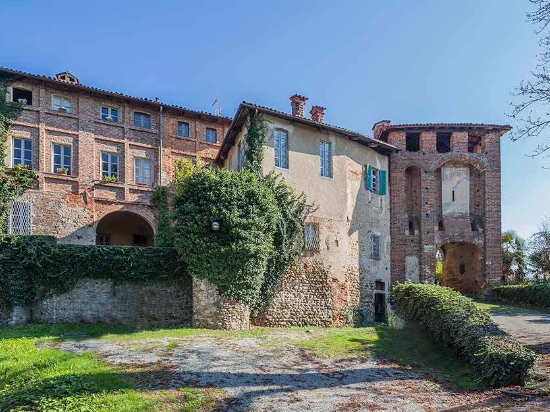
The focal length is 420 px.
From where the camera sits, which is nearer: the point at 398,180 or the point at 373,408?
the point at 373,408

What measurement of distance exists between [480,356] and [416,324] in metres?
4.79

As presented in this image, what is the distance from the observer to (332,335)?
1404 cm

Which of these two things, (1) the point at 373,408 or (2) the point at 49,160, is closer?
(1) the point at 373,408

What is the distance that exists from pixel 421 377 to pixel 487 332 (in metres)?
1.87

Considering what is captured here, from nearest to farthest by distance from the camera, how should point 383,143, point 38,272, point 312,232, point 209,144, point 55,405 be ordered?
1. point 55,405
2. point 38,272
3. point 312,232
4. point 383,143
5. point 209,144

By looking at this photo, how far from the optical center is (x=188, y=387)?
7.74m

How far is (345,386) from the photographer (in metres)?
8.39

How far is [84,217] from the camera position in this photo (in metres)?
21.8

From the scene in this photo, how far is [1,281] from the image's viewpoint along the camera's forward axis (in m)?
14.7

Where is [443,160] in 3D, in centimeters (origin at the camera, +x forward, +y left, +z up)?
(2597, -1051, 284)

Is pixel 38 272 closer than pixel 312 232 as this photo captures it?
Yes

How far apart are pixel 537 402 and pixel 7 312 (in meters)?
15.6

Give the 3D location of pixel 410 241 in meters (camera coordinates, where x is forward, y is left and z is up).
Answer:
(25.46, -8.27, -2.16)

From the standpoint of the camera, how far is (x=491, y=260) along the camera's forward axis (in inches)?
989

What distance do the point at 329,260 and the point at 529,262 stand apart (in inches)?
655

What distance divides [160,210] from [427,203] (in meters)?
16.1

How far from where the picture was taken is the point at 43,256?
48.7ft

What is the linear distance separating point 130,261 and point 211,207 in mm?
3852

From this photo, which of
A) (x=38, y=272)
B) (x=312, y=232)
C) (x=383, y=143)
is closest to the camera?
(x=38, y=272)

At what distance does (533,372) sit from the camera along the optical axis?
8.13 meters

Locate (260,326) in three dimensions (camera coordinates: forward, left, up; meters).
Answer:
(15.96, 0.55, -4.63)

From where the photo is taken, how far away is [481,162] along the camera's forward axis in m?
26.0
